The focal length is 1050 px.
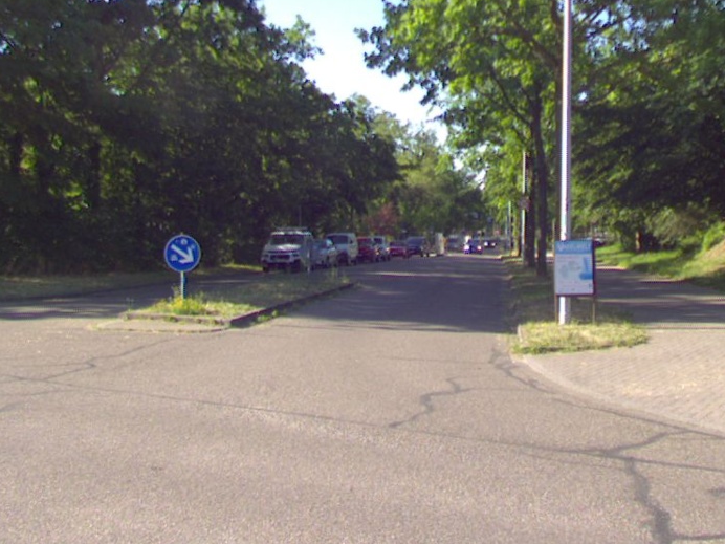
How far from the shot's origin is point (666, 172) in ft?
104

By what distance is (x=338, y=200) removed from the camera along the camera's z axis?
2649 inches

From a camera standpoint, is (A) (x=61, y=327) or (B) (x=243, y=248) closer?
(A) (x=61, y=327)

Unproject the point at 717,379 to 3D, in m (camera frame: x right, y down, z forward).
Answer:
(3.91, 1.15, 11.57)

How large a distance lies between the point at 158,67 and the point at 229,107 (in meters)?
2.84

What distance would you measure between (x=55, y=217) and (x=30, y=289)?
10.9ft

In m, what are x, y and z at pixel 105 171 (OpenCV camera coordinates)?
(-8.51, -3.26, 34.66)

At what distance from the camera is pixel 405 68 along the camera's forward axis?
23326 mm

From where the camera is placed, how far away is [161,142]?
33.0 metres

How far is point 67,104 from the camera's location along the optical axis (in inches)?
1199

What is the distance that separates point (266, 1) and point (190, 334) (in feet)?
77.9

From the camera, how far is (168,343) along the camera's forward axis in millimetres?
14826

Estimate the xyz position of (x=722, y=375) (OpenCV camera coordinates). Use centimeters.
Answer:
(412, 114, 1200)

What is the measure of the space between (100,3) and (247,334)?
940 inches

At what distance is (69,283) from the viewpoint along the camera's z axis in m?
31.0

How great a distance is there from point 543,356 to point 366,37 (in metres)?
10.5

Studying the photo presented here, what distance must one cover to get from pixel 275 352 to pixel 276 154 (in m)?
36.0

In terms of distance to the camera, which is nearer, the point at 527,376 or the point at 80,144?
the point at 527,376

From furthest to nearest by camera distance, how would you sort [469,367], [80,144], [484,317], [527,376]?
[80,144] → [484,317] → [469,367] → [527,376]

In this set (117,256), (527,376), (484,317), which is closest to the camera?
(527,376)

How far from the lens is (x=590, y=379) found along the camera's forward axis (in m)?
12.0

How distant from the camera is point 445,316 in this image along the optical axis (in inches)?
863
